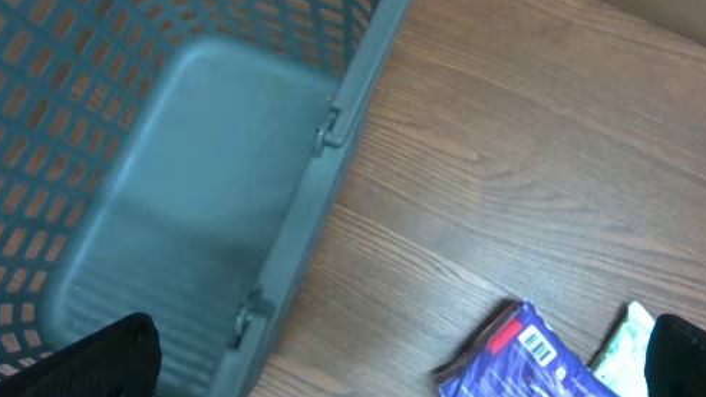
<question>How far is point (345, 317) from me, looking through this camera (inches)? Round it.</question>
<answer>I'd say 20 in.</answer>
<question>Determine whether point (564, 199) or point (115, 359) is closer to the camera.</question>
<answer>Point (115, 359) sits closer.</answer>
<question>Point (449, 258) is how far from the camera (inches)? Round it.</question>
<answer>I'd say 20 in.</answer>
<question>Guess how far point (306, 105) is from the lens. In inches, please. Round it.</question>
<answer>The camera is 21 in from point (306, 105).</answer>
